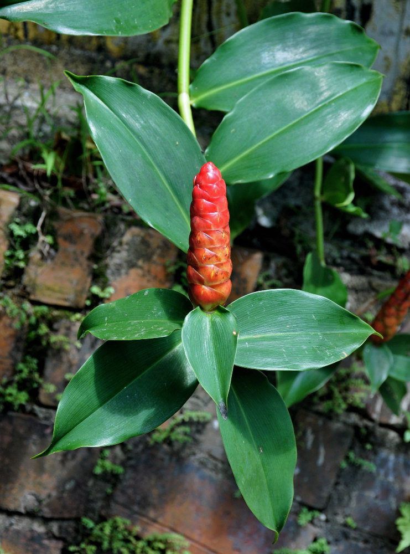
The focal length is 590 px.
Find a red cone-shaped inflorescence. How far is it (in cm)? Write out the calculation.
Pixel: (208, 240)
Edges: (208, 310), (209, 162)
Apparent size = sqrt((209 - 208)^2 + (310 - 162)^2) = 148 px
Real size: about 9.0 cm
Distance from the camera = focal length * real size / apparent size = 590 * 9.0 / 148 = 35.9 cm
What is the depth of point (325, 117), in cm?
41.6
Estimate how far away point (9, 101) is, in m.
0.564
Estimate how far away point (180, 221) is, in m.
0.399
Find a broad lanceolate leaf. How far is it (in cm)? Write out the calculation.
Pixel: (276, 55)
Edges: (192, 83), (359, 28)
Apparent size = sqrt((359 - 192)^2 + (83 - 28)^2) = 176 px
Real size: about 13.8 cm
Distance from the camera = focal length * real size / apparent size = 590 * 13.8 / 176 = 46.3 cm
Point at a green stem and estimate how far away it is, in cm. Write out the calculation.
Pixel: (318, 211)
Edges: (317, 158), (323, 266)
Apparent size = sqrt((323 - 317)^2 + (266 - 158)^2) = 108 px
Real size: about 9.9 cm
Distance from the camera = focal length * real size / apparent size = 590 * 9.9 / 108 = 54.1 cm
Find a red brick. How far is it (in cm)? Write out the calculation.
Pixel: (65, 262)
Edges: (48, 303), (86, 213)
Apparent size = sqrt((86 - 48)^2 + (303 - 213)^2) = 98 px
Real size: about 8.9 cm
Distance from the camera = focal length * real size / apparent size = 590 * 8.9 / 98 = 53.6 cm
